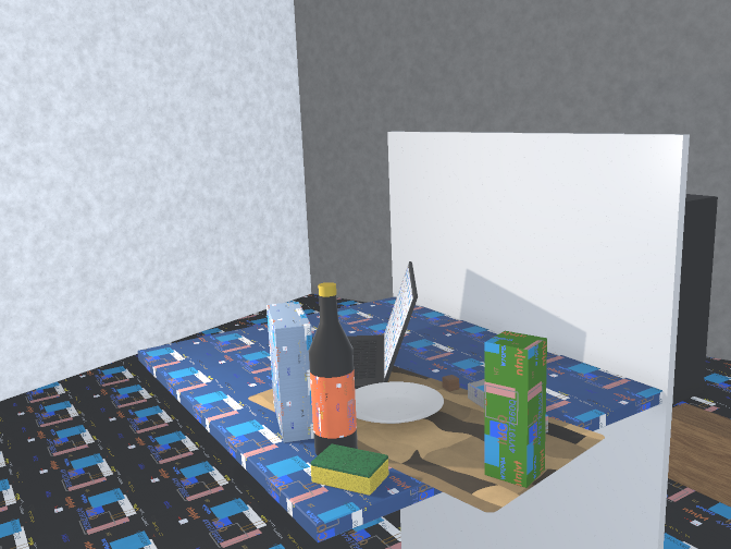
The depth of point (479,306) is 1.89 metres.
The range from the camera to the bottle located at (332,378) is 1.18 metres.
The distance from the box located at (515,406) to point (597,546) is 0.80 metres.
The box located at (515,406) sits 1.07 metres from the camera.
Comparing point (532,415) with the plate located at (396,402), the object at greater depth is the plate located at (396,402).
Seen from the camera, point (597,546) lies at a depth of 1.66 metres.
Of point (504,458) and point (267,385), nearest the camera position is point (504,458).
